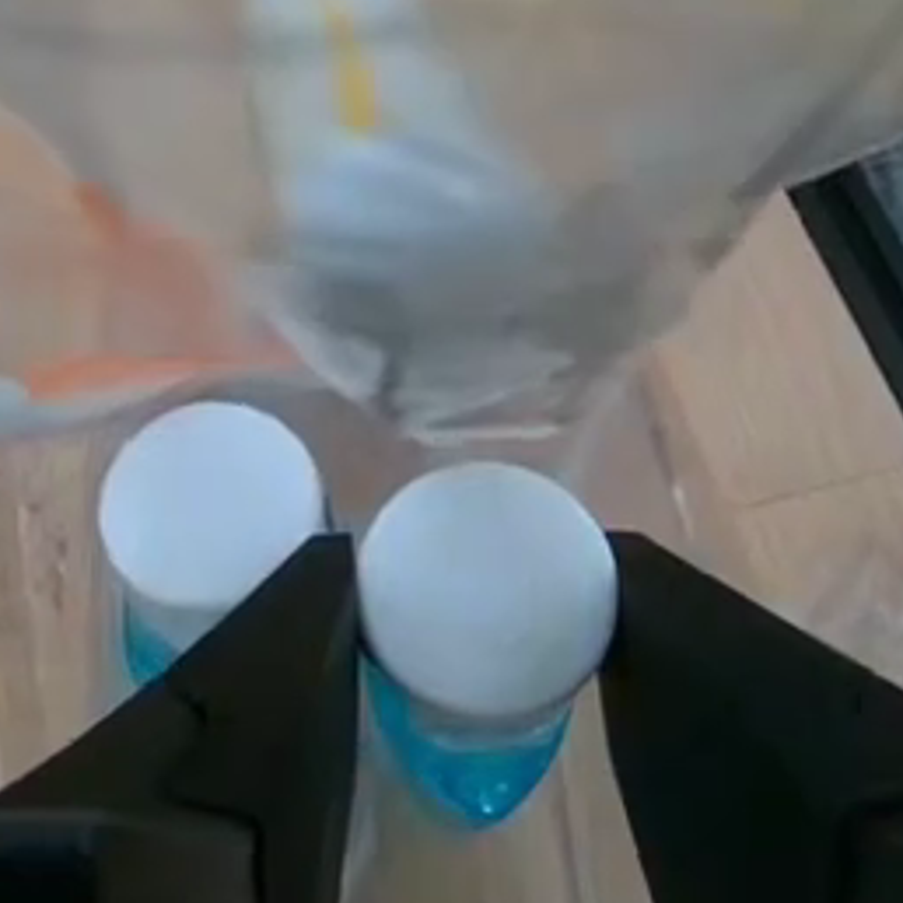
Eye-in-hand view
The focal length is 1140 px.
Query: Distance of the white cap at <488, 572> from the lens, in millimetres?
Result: roughly 96 mm
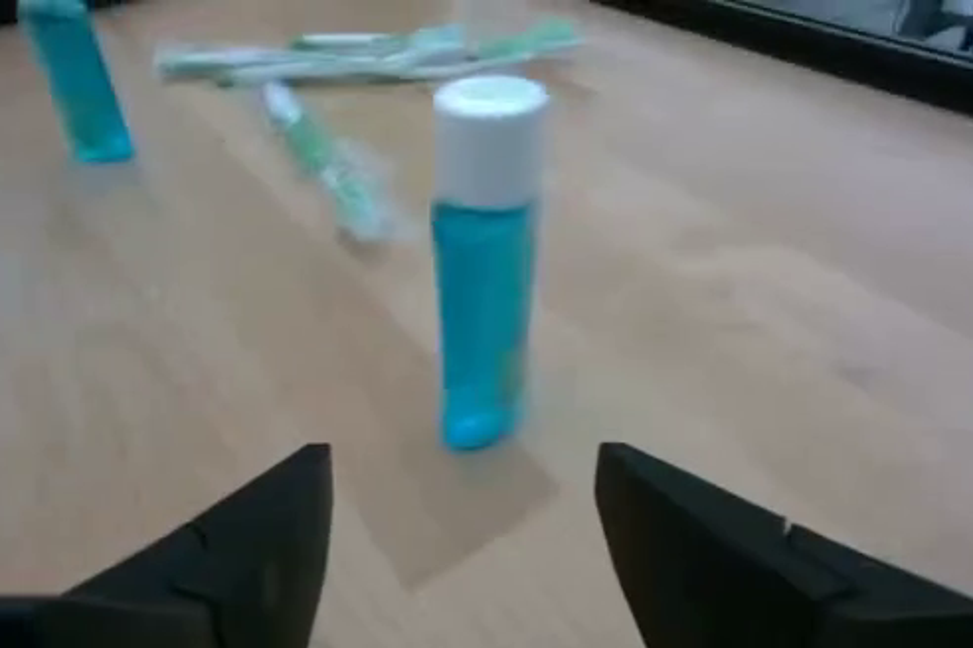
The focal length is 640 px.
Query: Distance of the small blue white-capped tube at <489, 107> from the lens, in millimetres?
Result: roughly 119 mm
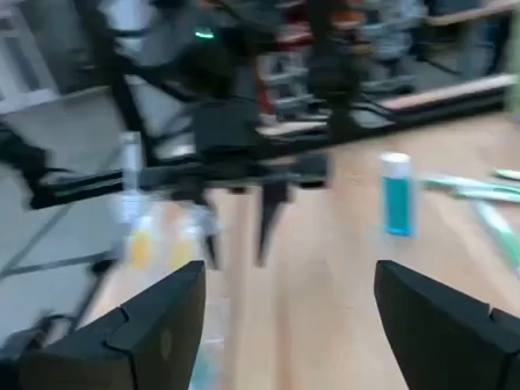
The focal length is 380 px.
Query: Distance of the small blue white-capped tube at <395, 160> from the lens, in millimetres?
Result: roughly 383 mm
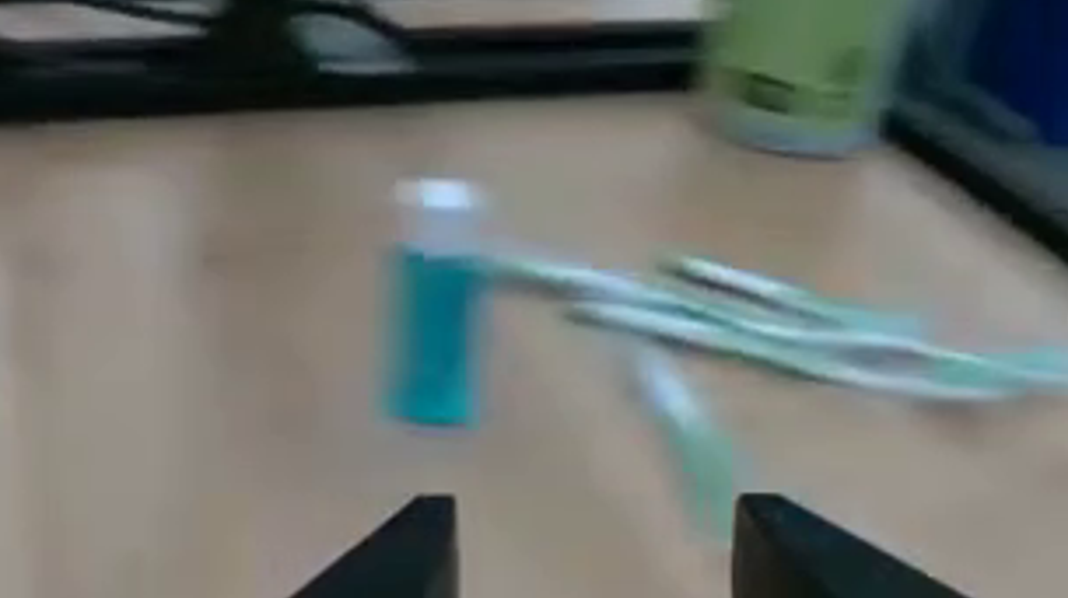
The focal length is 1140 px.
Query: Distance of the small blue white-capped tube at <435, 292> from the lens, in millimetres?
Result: roughly 395 mm
